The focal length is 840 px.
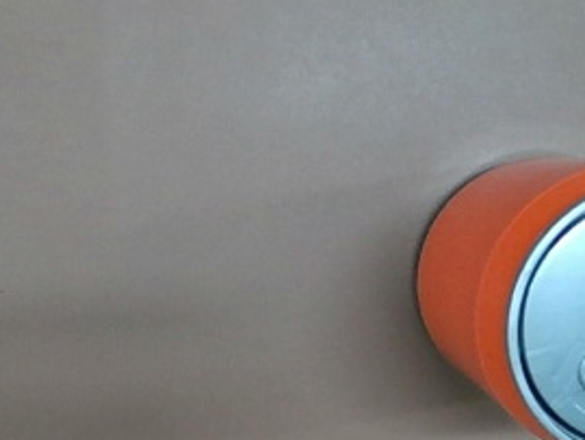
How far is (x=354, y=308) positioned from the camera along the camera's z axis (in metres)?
0.673

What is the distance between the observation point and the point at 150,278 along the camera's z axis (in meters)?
0.662

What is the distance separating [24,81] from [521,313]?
40.6 cm

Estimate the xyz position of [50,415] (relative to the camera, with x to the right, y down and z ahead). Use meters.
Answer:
(-0.200, 0.161, 0.666)

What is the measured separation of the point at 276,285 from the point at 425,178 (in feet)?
0.462

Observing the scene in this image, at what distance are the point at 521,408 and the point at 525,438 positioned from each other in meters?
0.216

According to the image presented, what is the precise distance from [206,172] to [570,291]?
296 millimetres

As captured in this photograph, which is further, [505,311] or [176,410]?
[176,410]

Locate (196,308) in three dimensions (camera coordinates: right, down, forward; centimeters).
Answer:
(-7.8, 7.1, 66.6)

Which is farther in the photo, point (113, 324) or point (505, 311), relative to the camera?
point (113, 324)

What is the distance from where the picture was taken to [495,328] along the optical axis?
1.602 feet

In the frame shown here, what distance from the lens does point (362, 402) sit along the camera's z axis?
2.228 ft

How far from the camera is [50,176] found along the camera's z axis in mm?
652

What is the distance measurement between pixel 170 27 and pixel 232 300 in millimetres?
216

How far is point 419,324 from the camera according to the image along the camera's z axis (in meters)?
0.676

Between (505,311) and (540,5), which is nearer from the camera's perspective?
(505,311)

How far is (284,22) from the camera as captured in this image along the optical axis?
65.2 cm

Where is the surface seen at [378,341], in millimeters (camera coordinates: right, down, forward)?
(67, 98, 676)

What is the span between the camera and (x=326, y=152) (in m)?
0.662

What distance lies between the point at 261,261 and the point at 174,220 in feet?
0.248

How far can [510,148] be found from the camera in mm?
669
